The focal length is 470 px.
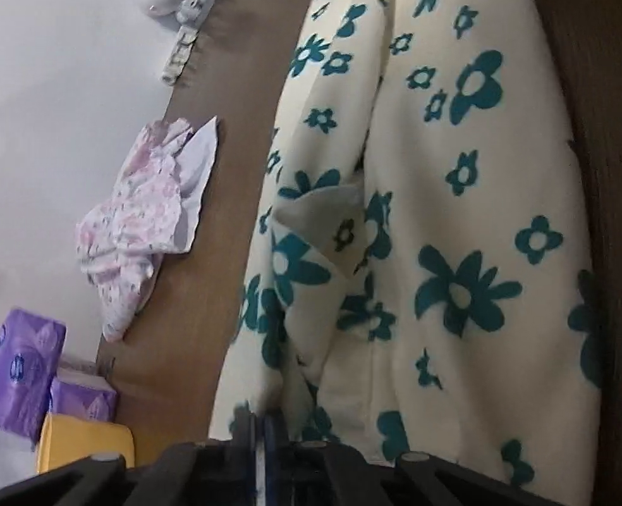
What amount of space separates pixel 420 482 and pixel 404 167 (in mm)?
109

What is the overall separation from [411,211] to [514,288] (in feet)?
0.151

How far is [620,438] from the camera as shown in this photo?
0.085 m

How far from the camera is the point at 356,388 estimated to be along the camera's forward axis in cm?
14.4

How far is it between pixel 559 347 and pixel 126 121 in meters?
0.764

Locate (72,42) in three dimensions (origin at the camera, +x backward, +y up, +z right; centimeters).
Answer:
(-68.0, 37.9, -39.5)

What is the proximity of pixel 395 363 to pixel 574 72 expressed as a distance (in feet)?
0.354

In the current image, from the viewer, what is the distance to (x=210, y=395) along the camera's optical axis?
26.8 cm

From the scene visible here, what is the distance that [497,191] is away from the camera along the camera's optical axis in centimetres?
12.5

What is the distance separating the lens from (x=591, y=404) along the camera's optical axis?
8.6 centimetres

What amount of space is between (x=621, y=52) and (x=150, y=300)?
42.9 centimetres

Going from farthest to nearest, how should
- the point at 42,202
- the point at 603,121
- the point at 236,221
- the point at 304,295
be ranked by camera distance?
the point at 42,202 → the point at 236,221 → the point at 304,295 → the point at 603,121

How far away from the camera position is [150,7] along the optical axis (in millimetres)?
723

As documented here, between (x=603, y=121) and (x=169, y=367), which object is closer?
(x=603, y=121)

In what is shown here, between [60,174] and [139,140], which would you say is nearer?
[139,140]

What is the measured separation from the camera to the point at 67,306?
0.645 meters

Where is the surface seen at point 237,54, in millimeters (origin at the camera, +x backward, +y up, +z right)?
(-469, 215, -73)

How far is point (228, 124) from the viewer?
40.6cm

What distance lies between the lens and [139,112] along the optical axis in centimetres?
73.7

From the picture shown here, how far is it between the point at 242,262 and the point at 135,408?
0.202 m

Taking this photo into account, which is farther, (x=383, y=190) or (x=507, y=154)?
(x=383, y=190)

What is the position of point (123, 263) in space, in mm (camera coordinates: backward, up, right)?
(-429, -7, -180)

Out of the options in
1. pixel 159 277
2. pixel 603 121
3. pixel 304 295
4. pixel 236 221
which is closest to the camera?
pixel 603 121
